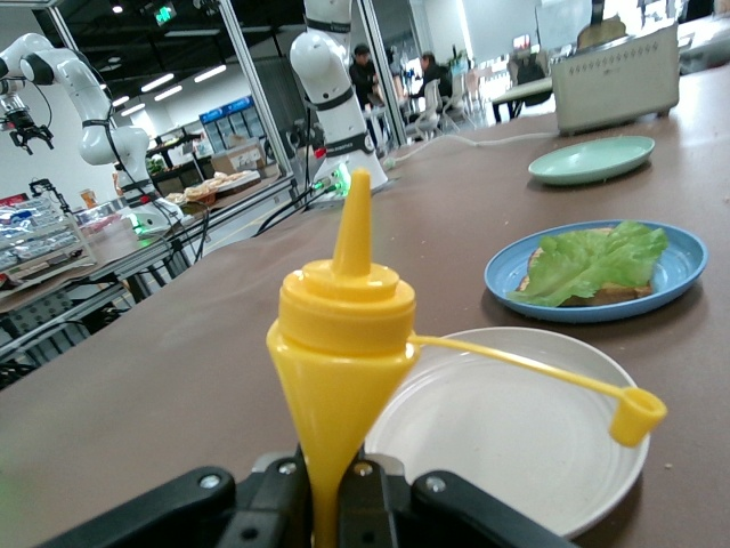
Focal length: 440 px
[request] Could you estimate how far pixel (227, 355) is from the camera?
[reply] About 21.0 inches
[request] camera to pixel (421, 324) distance pls
[reply] About 18.4 inches
[request] Give me the range from the camera to pixel (507, 426).
[reply] About 11.9 inches
[request] How far into the scene is pixel (120, 383), counting from the camera?
[reply] About 21.8 inches
[request] Is pixel (601, 403) more in the foreground than pixel (67, 500)? True or false?
[reply] True
[request] quick q: pixel (91, 295) under 88 inches from the cam? True or false?
[reply] True
[request] Any idea how far pixel (507, 426) is from pixel (120, 383)?
[reply] About 18.9 inches
